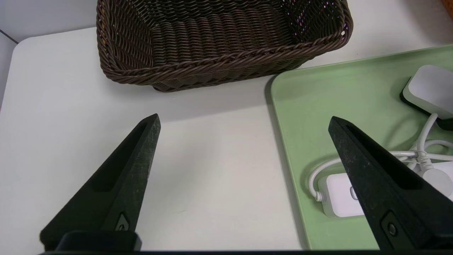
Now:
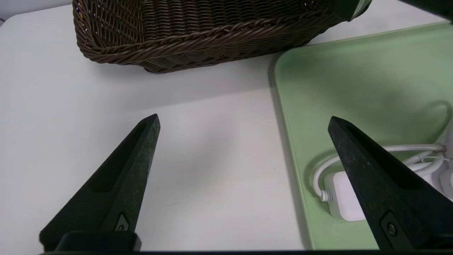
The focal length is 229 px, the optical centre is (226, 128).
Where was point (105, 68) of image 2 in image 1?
[118, 87]
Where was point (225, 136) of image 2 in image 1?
[228, 148]
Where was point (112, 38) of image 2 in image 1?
[128, 61]
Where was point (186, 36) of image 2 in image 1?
[198, 61]
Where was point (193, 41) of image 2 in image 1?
[205, 66]
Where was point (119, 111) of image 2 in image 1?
[129, 126]
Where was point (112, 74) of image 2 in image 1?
[122, 92]
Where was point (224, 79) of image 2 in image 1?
[226, 97]
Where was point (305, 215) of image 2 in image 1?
[302, 218]
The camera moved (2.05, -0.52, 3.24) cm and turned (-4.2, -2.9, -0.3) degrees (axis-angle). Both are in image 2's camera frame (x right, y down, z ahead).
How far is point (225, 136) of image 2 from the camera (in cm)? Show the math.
In image 1: (228, 148)
Lens distortion: small
Corrected for the turn = (228, 148) rotated by (4.2, 2.9, 0.3) degrees = (240, 131)
Disparity in x = 240 - 225 = 15 px
Pixels from centre = 240 - 226 = 14 px
Depth = (focal length · move right - pixels from centre · move ahead) / disparity = (229 · 2.05 - 14 · 3.24) / 15 = (469.45 - 45.36) / 15 = 424.09 / 15 = 28.3 cm
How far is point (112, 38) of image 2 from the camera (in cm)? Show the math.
In image 1: (128, 61)
Lens distortion: small
Corrected for the turn = (128, 61) rotated by (4.2, 2.9, 0.3) degrees = (140, 43)
Disparity in x = 140 - 112 = 28 px
Pixels from centre = 140 - 226 = -86 px
Depth = (focal length · move right - pixels from centre · move ahead) / disparity = (229 · 2.05 - (-86) · 3.24) / 28 = (469.45 - (-278.64)) / 28 = 748.09 / 28 = 26.7 cm
